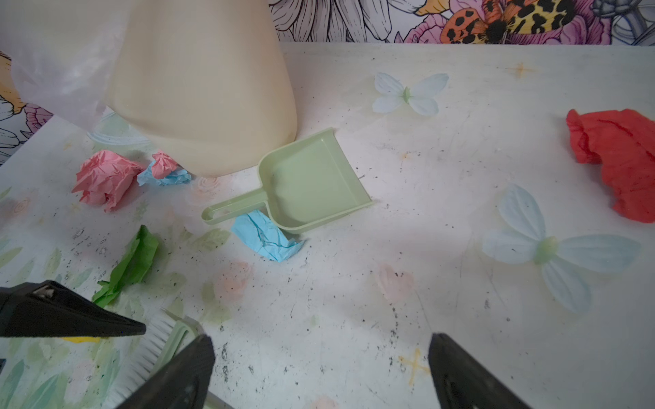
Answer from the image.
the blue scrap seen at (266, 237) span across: 3.5 cm
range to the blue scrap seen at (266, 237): 26.4 cm
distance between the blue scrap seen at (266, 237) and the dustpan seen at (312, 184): 8.5 cm
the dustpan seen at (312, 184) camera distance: 29.5 cm
